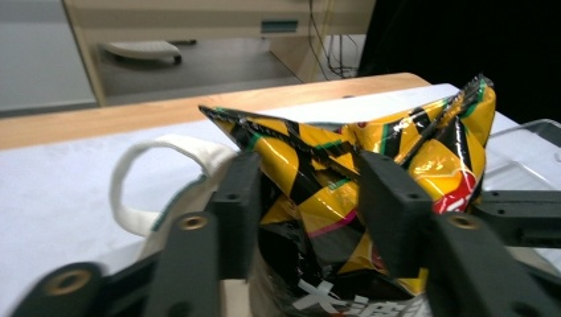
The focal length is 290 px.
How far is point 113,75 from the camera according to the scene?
5.197ft

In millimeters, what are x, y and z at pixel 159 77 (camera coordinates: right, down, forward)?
(-693, -466, 1634)

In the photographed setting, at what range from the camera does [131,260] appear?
240 mm

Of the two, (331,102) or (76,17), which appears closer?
(331,102)

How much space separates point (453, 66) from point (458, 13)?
0.712 feet

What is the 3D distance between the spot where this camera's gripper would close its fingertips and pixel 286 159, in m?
0.014

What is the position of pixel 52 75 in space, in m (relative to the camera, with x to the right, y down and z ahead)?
(-0.918, -0.333, 1.143)

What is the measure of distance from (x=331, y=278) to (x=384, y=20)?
150.1cm

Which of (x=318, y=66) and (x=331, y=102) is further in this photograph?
(x=318, y=66)

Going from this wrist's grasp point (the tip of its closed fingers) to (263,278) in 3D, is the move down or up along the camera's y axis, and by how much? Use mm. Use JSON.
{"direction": "down", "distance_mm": 49}

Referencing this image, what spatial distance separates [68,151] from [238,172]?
0.325 metres

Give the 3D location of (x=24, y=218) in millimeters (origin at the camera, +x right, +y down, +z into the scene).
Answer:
(-229, 54, 254)

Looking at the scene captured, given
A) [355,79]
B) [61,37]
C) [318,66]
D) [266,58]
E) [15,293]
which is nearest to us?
[15,293]

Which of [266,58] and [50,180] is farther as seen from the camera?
[266,58]

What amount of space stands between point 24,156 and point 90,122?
9.7cm

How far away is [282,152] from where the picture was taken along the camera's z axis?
0.125m

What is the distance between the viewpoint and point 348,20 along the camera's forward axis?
1.610 metres

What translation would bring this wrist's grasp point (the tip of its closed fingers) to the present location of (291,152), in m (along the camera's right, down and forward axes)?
(-0.005, -0.010, 0.015)

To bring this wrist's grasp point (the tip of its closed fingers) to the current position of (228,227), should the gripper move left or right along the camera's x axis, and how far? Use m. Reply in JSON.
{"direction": "left", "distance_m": 0.023}

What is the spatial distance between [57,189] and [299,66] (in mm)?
1710

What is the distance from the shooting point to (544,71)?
1008 millimetres

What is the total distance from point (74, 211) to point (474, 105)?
322 mm

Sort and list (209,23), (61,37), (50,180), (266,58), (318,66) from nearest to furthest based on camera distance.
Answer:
(50,180)
(61,37)
(209,23)
(318,66)
(266,58)

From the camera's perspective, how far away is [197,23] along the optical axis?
1.305 metres

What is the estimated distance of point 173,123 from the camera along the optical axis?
0.413 metres

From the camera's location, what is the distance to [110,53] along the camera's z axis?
1.762 metres

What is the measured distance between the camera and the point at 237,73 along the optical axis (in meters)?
1.802
